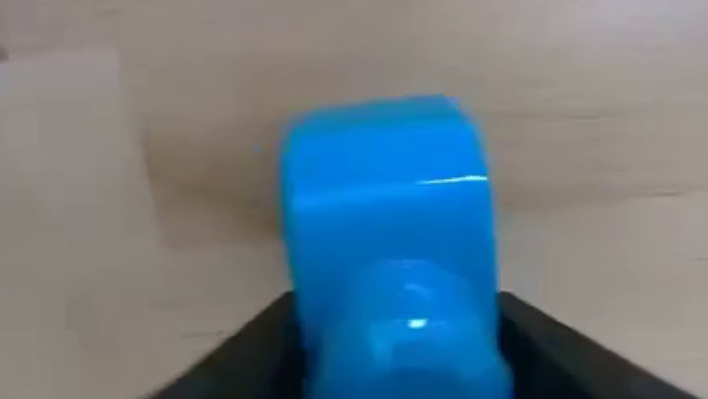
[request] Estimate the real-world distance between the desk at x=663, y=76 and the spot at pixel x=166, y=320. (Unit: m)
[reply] About 0.124 metres, straight-line.
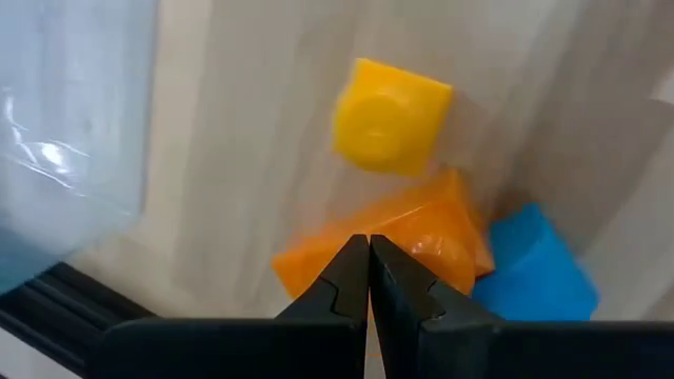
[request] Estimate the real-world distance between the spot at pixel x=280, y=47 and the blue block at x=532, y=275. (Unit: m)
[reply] About 0.136 metres, straight-line.
